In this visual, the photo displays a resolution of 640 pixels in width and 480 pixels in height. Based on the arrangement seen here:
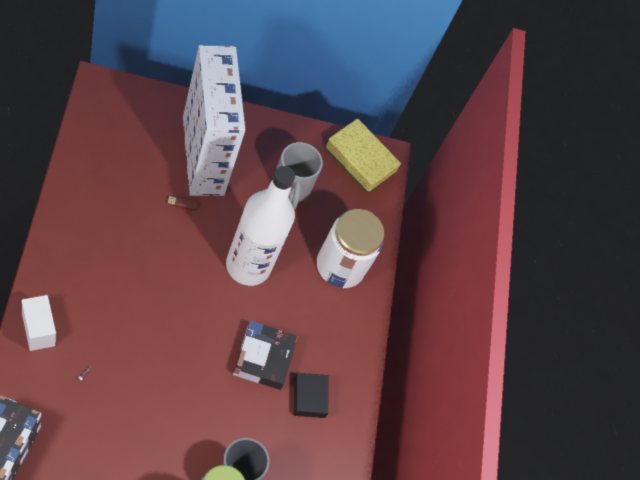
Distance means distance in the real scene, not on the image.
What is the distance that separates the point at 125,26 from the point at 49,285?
23.98 inches

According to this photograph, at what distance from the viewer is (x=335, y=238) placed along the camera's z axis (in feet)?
5.910

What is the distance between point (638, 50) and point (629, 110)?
24.2 cm

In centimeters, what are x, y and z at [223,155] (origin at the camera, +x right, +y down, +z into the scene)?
(-15.3, -13.4, 180.3)

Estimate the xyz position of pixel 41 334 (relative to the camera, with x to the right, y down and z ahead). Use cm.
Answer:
(-41.5, 14.1, 169.1)

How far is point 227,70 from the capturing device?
1782mm

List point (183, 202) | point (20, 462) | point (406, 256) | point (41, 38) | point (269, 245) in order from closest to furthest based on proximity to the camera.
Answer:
point (20, 462)
point (269, 245)
point (183, 202)
point (406, 256)
point (41, 38)

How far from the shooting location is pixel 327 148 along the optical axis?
2.008 m

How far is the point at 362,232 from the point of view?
179.8 centimetres

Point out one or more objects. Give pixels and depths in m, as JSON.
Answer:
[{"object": "cup", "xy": [247, 458], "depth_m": 1.695}, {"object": "bottle", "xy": [262, 230], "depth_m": 1.695}]

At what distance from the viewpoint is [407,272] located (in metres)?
2.107

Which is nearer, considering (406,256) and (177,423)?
(177,423)

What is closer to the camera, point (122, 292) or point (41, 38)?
point (122, 292)

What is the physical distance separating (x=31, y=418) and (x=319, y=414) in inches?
17.32

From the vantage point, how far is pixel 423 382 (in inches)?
71.22

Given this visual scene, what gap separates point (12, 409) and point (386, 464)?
2.131 feet

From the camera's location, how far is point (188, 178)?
1.919 meters

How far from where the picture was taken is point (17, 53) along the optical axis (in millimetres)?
3055
